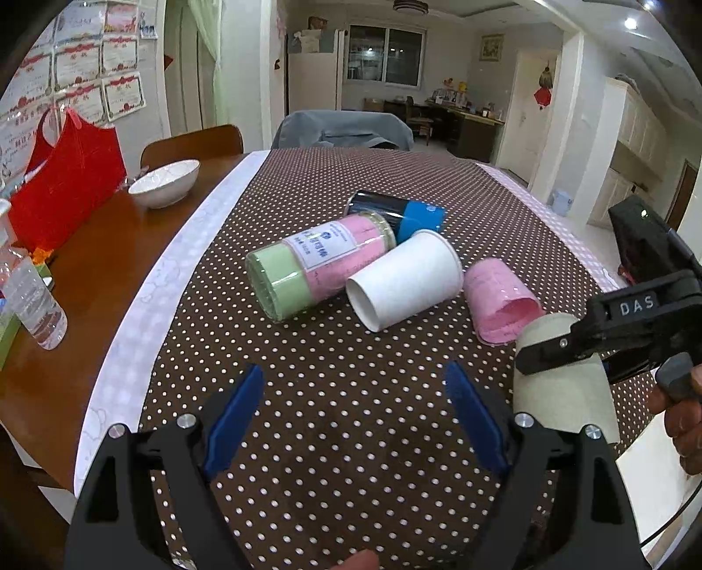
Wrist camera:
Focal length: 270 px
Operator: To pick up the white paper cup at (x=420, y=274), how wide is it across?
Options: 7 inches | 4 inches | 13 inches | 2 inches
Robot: 2 inches
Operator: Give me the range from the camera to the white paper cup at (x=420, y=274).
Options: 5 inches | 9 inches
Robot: 9 inches
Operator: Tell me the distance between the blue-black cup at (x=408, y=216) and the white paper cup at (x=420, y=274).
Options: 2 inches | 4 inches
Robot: 4 inches
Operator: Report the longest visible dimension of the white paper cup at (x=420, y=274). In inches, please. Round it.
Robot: 4 inches
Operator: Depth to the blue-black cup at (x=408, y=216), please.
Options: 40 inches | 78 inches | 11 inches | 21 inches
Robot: 11 inches
